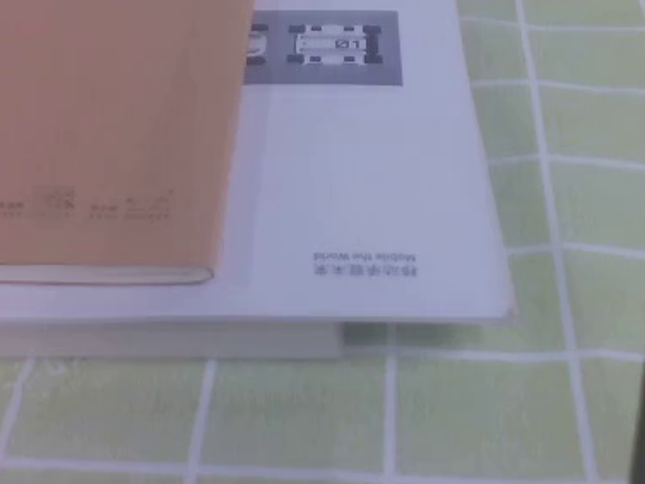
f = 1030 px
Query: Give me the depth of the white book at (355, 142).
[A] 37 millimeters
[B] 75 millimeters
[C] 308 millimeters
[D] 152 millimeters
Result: C
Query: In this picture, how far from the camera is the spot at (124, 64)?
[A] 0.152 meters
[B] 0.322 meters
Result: B
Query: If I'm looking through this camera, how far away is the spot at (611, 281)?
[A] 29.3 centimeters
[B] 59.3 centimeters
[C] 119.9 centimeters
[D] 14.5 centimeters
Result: A
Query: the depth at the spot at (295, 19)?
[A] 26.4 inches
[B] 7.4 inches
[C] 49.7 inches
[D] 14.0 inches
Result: D
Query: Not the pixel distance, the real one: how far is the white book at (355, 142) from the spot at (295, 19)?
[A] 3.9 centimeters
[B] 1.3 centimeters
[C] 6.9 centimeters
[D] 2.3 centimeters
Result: C
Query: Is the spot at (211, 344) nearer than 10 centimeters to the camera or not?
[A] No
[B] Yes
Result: A
